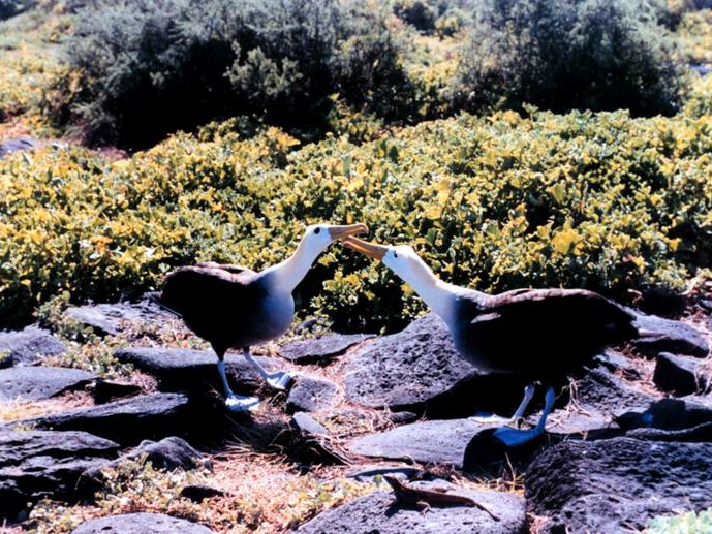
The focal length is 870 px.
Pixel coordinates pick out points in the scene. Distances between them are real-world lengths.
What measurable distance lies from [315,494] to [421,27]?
17.7 m

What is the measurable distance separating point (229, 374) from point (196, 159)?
4.36 meters

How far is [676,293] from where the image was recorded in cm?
673

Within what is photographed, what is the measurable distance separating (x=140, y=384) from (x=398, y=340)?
174 cm

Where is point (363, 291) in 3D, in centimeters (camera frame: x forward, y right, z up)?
(696, 6, -20)

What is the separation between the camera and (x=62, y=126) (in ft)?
48.5

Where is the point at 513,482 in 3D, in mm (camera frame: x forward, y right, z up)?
(4372, 791, -1088)

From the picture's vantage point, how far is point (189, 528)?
3904 millimetres

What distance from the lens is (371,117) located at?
40.3 feet

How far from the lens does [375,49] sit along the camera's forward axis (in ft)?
45.0

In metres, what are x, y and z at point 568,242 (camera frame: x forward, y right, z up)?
(6.57, 1.61, 0.19)

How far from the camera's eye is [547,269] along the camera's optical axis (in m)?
6.54

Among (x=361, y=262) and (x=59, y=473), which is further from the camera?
(x=361, y=262)

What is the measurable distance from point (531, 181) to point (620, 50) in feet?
17.9

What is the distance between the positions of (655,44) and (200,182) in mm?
6917

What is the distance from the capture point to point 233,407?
5.38 m

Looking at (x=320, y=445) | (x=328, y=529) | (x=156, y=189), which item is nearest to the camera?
(x=328, y=529)

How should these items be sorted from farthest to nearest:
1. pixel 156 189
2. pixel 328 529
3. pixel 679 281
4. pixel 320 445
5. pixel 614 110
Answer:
pixel 614 110 → pixel 156 189 → pixel 679 281 → pixel 320 445 → pixel 328 529

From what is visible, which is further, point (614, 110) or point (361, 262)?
point (614, 110)

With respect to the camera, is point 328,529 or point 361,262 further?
point 361,262

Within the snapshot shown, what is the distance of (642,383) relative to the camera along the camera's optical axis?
5.59 meters

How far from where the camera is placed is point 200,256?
7618mm

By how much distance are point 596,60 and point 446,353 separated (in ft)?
25.5
